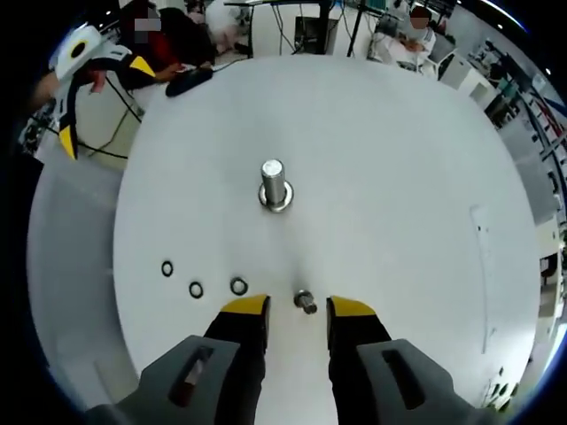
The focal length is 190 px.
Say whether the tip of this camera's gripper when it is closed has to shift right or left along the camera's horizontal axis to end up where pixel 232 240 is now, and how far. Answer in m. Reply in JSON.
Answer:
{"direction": "left", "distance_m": 0.065}

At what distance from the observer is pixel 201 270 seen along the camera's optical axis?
0.595 ft

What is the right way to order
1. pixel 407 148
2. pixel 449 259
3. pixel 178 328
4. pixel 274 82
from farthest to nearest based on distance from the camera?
pixel 274 82, pixel 407 148, pixel 449 259, pixel 178 328

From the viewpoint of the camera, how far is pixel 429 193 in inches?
8.58

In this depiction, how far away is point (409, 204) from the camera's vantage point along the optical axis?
21.1 centimetres

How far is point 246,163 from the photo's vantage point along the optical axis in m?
0.222

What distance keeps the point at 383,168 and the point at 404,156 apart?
0.180 feet

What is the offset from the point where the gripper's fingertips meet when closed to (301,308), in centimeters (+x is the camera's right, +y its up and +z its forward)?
(0.8, -3.0, 4.7)

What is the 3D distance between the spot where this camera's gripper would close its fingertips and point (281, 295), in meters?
0.055

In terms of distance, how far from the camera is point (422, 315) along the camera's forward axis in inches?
6.55

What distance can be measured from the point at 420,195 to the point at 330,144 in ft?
0.477

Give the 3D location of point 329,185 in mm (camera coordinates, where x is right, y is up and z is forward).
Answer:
(46, 37, 215)

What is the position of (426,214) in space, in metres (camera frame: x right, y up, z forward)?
(0.186, 0.003, 0.207)

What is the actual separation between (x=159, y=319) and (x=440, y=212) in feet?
1.311

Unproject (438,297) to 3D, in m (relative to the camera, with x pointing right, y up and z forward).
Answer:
(0.196, -0.107, 0.172)

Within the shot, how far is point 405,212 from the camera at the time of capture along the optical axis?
0.680 feet

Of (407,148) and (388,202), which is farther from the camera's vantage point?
(407,148)

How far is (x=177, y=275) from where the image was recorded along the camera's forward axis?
17.8 centimetres

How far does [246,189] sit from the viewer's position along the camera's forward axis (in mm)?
211

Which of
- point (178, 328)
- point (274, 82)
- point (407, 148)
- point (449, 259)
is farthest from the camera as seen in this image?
point (274, 82)

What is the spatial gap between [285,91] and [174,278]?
32.5 cm

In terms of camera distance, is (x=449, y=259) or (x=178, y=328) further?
(x=449, y=259)

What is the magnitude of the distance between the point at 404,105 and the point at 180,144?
0.417 m

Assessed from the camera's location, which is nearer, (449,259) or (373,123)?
(449,259)

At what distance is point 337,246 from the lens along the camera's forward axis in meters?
0.193

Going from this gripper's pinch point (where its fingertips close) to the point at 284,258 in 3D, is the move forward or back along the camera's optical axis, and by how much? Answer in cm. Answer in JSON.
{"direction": "forward", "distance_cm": 6.3}

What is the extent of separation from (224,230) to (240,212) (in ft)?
0.086
